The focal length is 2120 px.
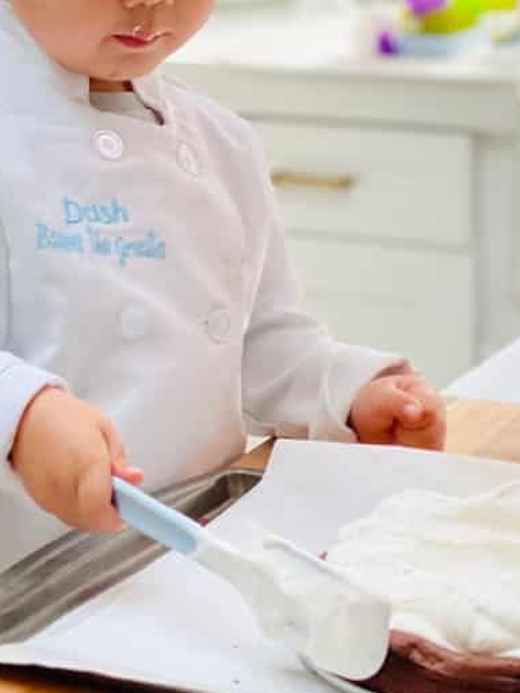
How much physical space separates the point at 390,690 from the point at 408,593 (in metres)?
0.05

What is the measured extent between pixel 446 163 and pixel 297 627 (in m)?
1.68

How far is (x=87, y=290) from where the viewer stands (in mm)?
1175

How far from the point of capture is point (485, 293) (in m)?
2.58

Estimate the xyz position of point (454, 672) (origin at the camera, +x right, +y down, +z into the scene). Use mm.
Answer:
(81, 136, 885)

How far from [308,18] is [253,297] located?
5.68 ft

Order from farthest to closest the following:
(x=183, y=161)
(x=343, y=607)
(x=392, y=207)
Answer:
(x=392, y=207) → (x=183, y=161) → (x=343, y=607)

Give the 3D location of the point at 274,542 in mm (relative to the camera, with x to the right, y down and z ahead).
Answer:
(6, 87, 942)

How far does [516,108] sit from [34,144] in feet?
4.60

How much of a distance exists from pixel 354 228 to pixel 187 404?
1.42 metres

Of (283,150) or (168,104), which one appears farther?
(283,150)

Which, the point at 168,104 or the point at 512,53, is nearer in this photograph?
the point at 168,104

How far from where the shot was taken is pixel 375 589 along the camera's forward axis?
95 cm

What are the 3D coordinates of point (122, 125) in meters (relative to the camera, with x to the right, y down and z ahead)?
(-0.08, -0.13, 1.22)

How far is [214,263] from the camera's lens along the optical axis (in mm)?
1249

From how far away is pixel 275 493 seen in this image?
114cm

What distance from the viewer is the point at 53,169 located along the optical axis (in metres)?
1.18

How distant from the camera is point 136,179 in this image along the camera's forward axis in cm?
122

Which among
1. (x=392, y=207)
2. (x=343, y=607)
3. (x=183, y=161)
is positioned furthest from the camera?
(x=392, y=207)

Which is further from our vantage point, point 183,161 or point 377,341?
point 377,341

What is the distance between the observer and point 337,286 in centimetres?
264

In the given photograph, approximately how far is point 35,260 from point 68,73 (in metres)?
0.12

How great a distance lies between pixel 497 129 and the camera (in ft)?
8.27
